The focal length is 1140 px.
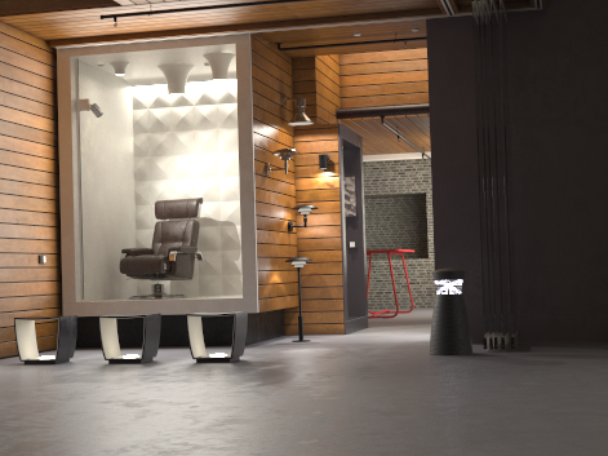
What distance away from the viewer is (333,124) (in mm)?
12554

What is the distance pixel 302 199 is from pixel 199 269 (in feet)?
4.62

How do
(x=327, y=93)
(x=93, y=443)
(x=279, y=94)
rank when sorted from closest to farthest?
(x=93, y=443), (x=279, y=94), (x=327, y=93)

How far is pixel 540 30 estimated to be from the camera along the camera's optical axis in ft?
34.5

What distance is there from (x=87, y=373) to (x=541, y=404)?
384 cm

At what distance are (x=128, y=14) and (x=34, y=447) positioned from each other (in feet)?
19.5

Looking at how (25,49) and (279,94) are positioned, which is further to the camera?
(279,94)

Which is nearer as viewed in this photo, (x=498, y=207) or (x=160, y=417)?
(x=160, y=417)

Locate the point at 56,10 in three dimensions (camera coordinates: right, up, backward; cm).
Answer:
(-219, 192, -1010)

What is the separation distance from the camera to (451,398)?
615 centimetres

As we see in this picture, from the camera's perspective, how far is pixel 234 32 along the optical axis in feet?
35.8

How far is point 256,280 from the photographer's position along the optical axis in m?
10.9

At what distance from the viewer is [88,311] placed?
11.3 m

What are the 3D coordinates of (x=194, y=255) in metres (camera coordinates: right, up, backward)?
(-1.18, -0.29, -12.26)

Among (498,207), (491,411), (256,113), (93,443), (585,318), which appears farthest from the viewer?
(256,113)

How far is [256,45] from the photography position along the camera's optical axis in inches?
442

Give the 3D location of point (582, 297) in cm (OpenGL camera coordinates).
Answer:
(252, -63, -1037)

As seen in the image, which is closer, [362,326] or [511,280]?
[511,280]

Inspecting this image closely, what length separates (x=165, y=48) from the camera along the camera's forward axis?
36.7 feet

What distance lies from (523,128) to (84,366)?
14.8ft

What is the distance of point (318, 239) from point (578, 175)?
323cm

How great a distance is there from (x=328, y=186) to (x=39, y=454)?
8.15 metres

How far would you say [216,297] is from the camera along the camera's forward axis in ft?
37.5
